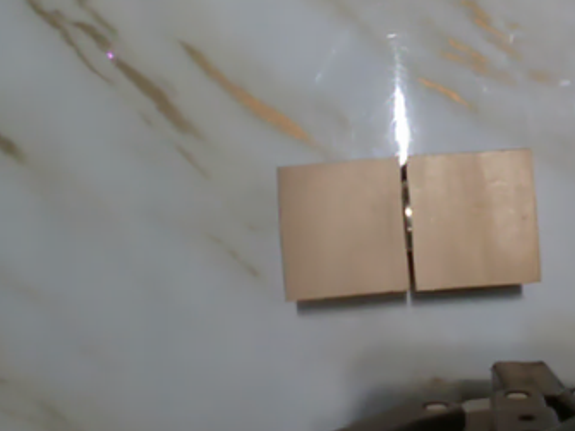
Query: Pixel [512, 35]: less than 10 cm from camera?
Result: no
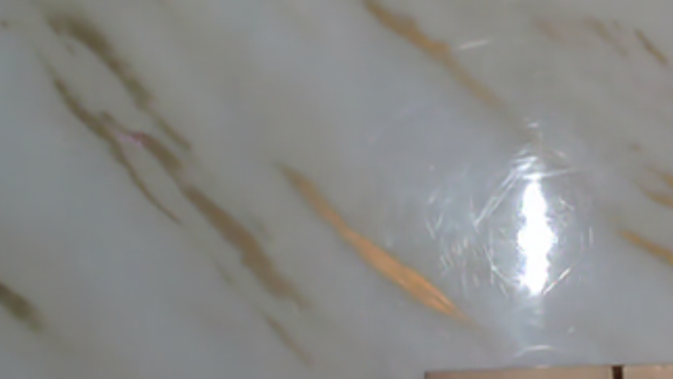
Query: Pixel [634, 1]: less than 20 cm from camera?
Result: no
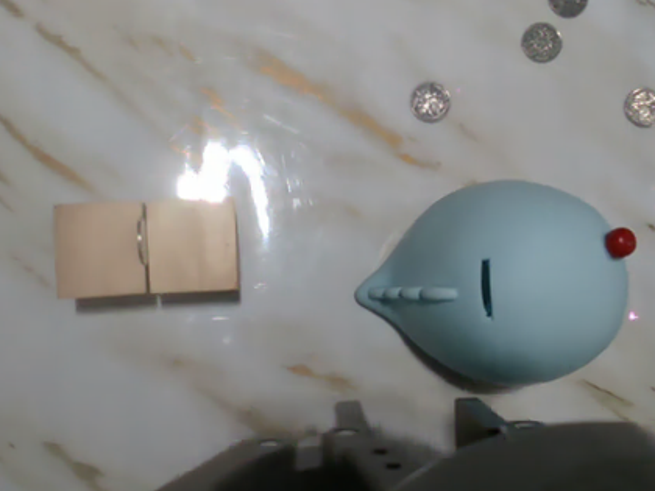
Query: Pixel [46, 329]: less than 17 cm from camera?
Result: no
